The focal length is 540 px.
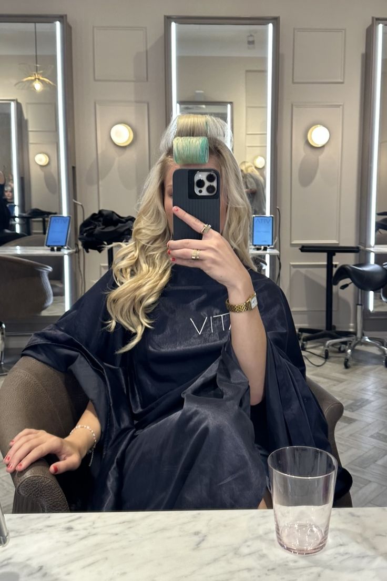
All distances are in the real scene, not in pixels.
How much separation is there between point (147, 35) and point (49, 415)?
3679 millimetres

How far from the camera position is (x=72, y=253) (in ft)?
12.8

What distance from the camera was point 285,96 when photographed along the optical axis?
14.0 ft

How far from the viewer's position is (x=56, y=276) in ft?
13.7

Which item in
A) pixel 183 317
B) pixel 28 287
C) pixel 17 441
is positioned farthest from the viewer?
pixel 28 287

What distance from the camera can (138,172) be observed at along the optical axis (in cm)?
431

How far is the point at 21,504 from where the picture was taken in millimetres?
1066

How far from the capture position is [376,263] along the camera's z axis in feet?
14.2

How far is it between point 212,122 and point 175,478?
838 millimetres

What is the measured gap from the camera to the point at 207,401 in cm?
107

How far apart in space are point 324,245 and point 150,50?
2005 mm

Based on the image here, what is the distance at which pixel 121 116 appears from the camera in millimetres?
4215

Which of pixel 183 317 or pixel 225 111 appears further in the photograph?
pixel 225 111

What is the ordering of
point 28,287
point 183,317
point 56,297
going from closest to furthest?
point 183,317
point 28,287
point 56,297

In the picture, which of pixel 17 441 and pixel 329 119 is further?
pixel 329 119

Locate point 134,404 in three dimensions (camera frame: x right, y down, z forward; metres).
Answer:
(-0.14, 0.28, 1.33)

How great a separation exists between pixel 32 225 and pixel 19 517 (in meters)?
3.65

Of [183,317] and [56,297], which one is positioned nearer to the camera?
[183,317]

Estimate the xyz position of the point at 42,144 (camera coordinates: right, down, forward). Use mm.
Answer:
(-1135, -1101, 4082)

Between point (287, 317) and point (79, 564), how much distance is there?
87cm

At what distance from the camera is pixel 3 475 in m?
2.18

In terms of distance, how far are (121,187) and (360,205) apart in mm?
1929

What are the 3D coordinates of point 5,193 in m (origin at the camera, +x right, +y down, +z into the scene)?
(-1.42, -0.74, 4.10)
